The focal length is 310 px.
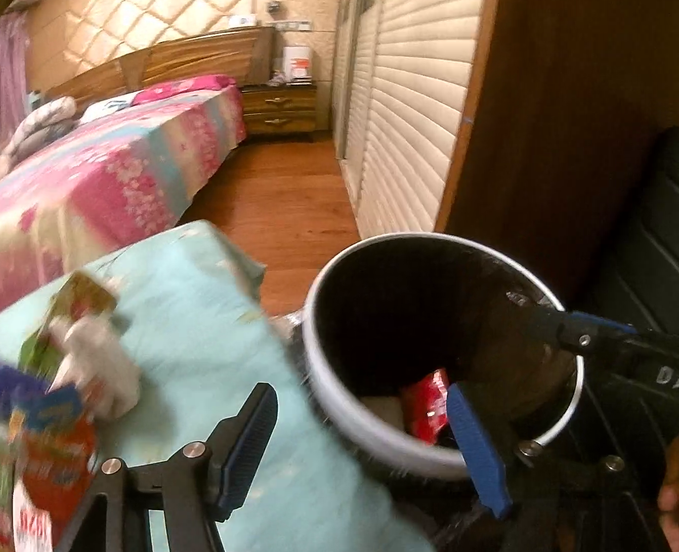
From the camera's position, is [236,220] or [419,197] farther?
[236,220]

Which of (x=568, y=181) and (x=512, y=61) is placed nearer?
(x=512, y=61)

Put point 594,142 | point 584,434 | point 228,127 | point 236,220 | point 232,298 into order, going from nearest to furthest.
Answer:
1. point 232,298
2. point 594,142
3. point 584,434
4. point 236,220
5. point 228,127

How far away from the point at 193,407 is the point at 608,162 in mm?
591

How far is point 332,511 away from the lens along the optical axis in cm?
11.8

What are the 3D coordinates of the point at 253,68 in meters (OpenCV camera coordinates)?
(-0.597, -1.419, 1.763)

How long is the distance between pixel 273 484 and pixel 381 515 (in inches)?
2.14

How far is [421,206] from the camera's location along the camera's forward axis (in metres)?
0.572

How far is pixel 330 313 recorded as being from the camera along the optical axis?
0.681 ft

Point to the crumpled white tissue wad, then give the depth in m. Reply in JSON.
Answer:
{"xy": [97, 366], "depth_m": 0.133}

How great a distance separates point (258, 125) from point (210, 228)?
75.48 inches

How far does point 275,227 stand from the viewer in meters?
1.221

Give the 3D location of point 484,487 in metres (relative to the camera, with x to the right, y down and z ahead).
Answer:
(0.037, 0.053, 0.062)

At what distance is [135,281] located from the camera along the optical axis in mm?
245

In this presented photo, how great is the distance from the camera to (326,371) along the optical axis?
0.485ft

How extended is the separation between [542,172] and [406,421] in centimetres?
36.0

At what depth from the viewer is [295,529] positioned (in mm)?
111

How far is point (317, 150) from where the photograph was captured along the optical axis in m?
1.895

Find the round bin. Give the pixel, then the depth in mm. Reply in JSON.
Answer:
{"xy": [438, 459], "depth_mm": 115}
